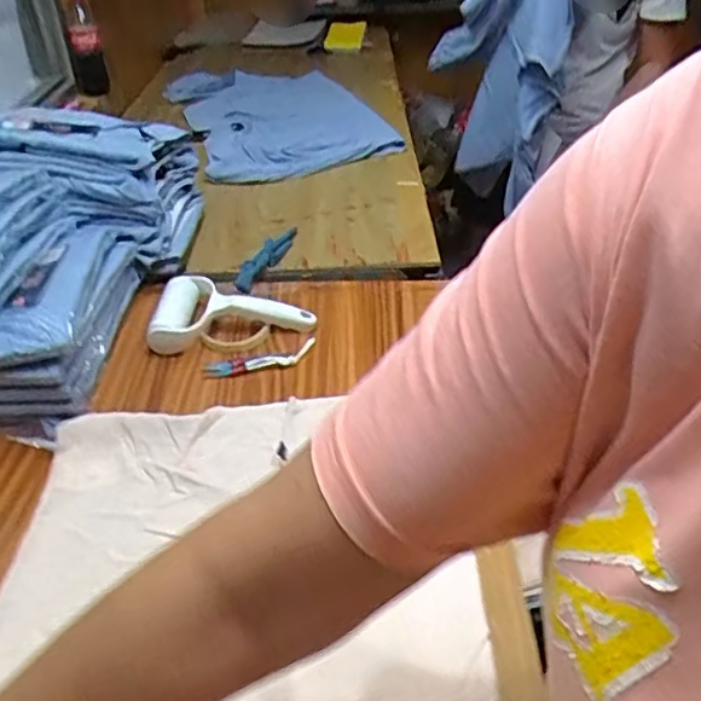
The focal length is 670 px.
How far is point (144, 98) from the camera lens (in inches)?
69.70

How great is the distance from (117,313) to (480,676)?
22.47 inches

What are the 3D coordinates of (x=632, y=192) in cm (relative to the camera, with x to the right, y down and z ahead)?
(8.7, -4.9, 20.8)

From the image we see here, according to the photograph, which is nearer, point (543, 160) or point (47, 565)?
point (47, 565)

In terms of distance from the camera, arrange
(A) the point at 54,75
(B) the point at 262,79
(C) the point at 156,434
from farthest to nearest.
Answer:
1. (B) the point at 262,79
2. (A) the point at 54,75
3. (C) the point at 156,434

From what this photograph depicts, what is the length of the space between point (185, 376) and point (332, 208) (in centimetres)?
44.3

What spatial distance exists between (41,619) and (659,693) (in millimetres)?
478

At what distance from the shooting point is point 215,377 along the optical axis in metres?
0.77

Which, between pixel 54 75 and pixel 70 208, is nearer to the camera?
pixel 70 208

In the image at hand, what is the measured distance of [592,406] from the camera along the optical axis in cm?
23.1

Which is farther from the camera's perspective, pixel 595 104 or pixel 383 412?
pixel 595 104

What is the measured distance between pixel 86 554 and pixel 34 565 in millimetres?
42

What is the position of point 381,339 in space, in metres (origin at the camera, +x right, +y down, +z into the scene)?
(0.038, -0.014, 0.827)

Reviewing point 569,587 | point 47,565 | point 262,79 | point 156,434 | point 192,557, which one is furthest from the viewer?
point 262,79

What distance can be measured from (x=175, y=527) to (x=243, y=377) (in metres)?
0.21

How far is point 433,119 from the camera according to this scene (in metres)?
2.09

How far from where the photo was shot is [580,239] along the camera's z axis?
22.0 cm

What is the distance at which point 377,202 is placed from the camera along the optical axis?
3.606 ft

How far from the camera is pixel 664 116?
0.21 m

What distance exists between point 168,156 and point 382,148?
1.504 feet

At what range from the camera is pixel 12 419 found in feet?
2.31

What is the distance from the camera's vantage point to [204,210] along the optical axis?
105.0cm

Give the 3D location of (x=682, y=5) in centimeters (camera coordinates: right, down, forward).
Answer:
(69.3, -72.1, 140.6)
